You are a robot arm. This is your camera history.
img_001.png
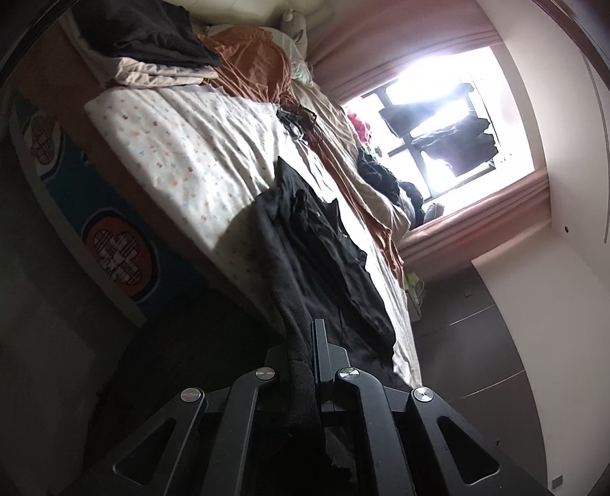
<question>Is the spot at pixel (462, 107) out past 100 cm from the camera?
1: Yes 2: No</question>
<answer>1</answer>
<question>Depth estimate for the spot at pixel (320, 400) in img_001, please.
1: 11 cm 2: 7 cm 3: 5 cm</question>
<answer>2</answer>
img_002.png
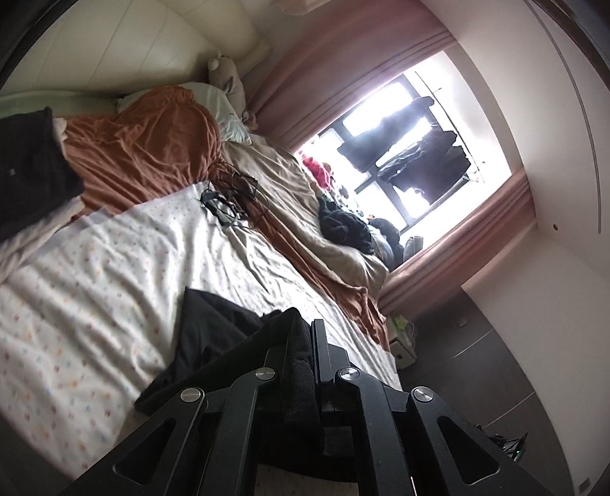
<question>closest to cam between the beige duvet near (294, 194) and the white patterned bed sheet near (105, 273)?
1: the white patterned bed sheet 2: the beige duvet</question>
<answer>1</answer>
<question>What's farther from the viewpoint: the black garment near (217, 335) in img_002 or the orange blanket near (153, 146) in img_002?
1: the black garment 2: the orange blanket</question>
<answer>2</answer>
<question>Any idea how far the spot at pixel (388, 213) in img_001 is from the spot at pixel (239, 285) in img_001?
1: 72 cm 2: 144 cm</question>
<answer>2</answer>
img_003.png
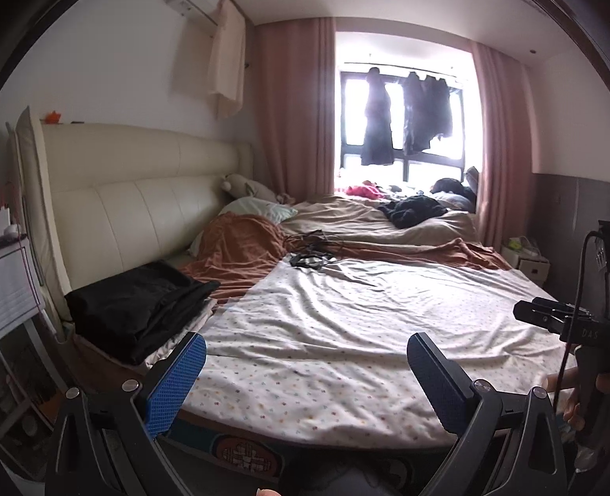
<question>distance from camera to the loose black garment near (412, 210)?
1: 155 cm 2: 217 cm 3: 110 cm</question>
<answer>1</answer>
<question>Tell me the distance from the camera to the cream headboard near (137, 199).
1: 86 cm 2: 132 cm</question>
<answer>1</answer>
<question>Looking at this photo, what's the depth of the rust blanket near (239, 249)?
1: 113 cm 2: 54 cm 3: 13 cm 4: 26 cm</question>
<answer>1</answer>
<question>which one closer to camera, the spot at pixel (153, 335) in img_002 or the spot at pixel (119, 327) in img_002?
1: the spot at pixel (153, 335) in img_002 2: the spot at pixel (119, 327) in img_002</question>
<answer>2</answer>
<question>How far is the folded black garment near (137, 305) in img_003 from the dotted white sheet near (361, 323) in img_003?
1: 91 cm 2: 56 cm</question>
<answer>2</answer>
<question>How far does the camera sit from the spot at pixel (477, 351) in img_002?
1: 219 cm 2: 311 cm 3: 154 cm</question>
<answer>3</answer>
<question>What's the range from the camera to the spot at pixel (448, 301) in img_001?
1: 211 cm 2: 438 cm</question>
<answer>1</answer>
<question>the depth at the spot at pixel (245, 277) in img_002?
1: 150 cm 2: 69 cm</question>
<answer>2</answer>
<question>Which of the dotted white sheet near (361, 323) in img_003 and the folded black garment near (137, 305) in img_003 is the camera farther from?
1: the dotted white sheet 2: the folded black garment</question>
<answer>1</answer>
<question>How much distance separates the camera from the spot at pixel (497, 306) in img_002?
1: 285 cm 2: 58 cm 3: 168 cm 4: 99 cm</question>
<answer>3</answer>
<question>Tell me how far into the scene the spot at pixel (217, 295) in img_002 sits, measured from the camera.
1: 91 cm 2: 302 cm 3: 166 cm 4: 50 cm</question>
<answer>4</answer>
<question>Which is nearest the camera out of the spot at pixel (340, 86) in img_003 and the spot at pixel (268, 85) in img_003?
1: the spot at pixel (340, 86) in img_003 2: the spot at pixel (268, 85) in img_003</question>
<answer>2</answer>
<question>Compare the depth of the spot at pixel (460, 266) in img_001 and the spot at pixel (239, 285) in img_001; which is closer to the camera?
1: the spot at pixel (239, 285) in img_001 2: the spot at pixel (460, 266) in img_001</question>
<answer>1</answer>
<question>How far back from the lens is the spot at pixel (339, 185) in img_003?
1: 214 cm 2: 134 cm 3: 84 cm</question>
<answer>1</answer>
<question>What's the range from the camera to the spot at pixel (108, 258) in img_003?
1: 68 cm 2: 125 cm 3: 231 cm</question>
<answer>1</answer>
